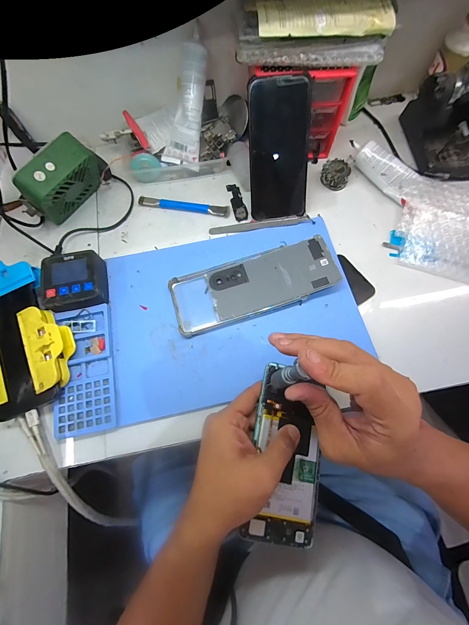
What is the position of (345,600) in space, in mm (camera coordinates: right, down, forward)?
(110, 285, 274)

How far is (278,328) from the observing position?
34.5 cm

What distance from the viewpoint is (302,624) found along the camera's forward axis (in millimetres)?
266

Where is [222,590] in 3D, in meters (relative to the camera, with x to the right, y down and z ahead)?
(-0.015, 0.344, 0.342)

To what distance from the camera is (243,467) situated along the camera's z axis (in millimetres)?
235

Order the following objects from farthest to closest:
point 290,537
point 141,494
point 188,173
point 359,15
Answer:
point 141,494
point 188,173
point 359,15
point 290,537

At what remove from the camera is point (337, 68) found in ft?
1.124

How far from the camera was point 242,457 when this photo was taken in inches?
9.57

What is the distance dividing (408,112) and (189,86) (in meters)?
0.344

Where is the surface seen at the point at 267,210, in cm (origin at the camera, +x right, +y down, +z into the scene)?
(4.8, -14.8, 39.9)

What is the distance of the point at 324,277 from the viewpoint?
34.6cm

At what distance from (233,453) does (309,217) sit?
1.068ft

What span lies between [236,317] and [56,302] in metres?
0.218

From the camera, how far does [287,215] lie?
0.402 m

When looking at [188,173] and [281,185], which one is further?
[188,173]

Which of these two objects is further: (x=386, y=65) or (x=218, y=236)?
(x=386, y=65)

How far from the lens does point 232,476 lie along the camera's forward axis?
23.3 cm

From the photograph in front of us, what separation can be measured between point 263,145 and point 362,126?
9.35 inches

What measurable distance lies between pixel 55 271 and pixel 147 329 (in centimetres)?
13.5

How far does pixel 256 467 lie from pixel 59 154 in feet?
1.352

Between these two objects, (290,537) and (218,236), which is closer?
(290,537)

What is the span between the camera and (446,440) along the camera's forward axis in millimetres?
253

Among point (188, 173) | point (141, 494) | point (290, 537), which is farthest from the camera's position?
point (141, 494)
